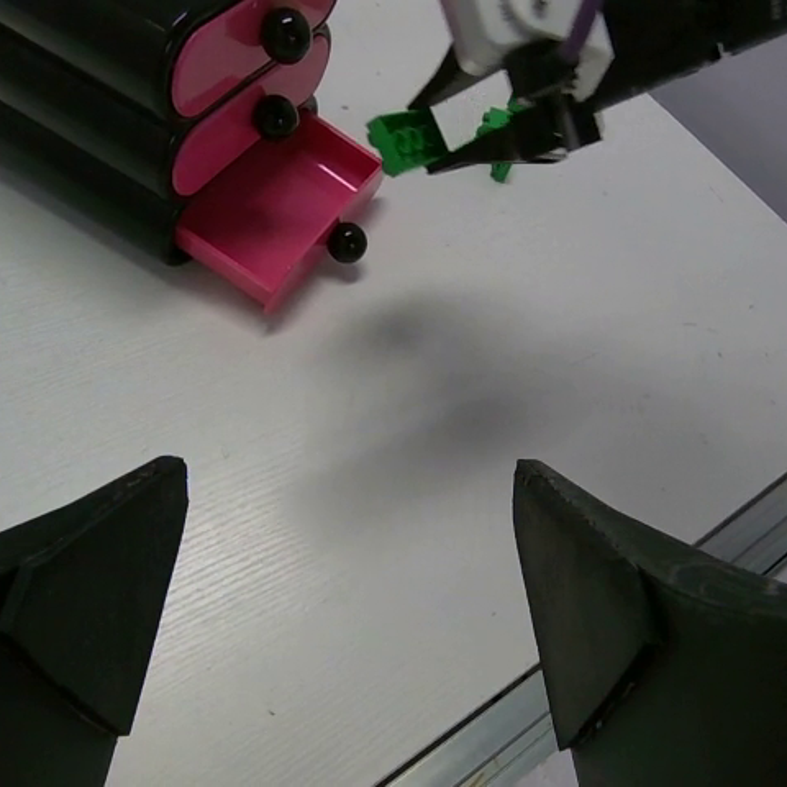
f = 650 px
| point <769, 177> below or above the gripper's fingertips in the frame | Above. |
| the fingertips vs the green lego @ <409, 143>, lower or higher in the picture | Lower. |
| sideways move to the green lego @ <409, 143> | Right: 2.5 cm. |
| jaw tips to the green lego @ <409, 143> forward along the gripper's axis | 24.4 cm. |
